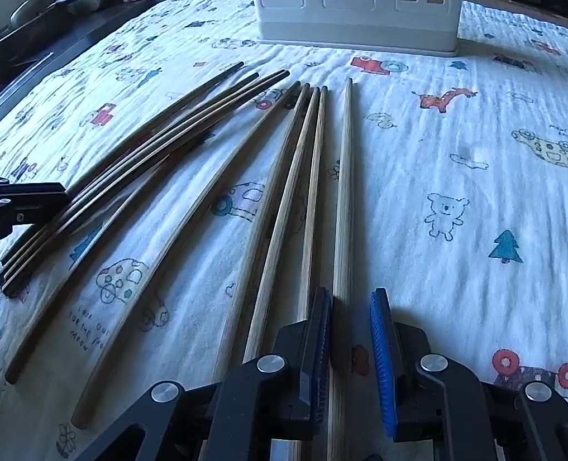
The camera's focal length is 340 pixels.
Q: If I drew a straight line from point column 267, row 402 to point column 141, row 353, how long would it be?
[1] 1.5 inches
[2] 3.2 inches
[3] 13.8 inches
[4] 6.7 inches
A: [2] 3.2 inches
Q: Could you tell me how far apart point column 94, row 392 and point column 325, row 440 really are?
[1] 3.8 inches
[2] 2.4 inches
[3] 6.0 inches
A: [1] 3.8 inches
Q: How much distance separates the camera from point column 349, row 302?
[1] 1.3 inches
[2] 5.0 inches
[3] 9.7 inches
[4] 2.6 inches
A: [2] 5.0 inches
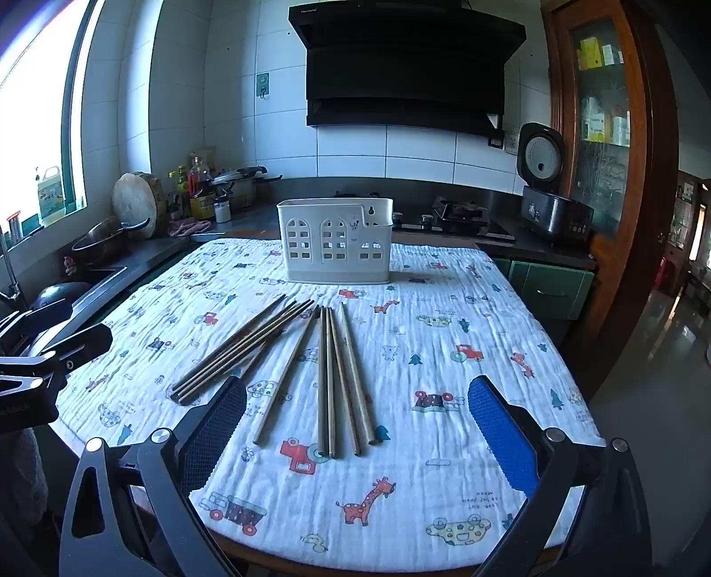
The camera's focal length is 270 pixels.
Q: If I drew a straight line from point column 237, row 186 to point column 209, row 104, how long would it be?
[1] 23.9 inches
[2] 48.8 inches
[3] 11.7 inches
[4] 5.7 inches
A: [1] 23.9 inches
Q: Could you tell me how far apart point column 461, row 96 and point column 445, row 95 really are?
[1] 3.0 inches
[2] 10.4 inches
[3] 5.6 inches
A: [1] 3.0 inches
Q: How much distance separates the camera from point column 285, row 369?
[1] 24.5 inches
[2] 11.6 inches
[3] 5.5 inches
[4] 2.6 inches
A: [2] 11.6 inches
